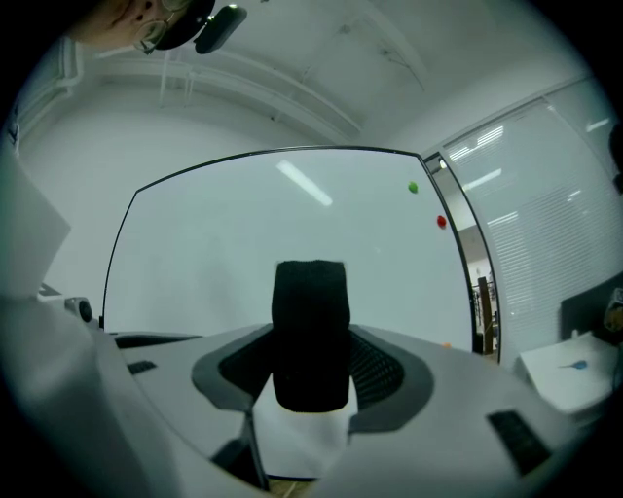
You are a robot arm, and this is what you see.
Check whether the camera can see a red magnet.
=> yes
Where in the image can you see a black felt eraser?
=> 309,332
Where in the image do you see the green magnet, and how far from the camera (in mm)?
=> 413,189, 332 millimeters
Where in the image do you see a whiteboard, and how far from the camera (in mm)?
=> 273,230, 295 millimeters
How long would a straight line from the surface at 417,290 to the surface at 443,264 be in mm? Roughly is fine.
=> Somewhere around 100 millimeters.
